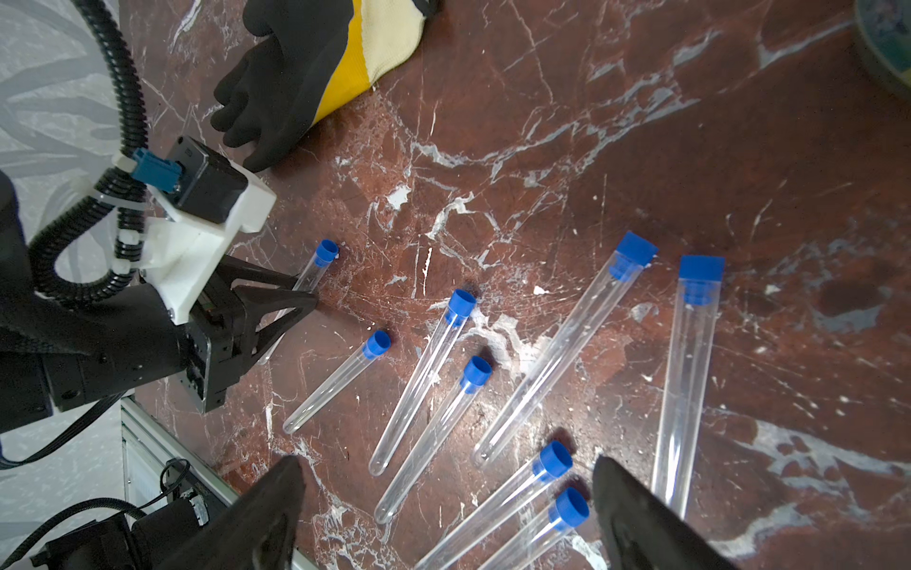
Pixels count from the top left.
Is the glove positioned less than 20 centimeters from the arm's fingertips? no
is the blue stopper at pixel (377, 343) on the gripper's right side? no
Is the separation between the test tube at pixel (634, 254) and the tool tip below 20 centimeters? yes
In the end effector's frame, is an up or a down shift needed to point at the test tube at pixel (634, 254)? up
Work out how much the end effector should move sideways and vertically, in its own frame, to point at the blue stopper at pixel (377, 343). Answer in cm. 5.1 centimeters to the left, then 5.3 centimeters down
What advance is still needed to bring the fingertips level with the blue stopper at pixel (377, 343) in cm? approximately 13.2 centimeters
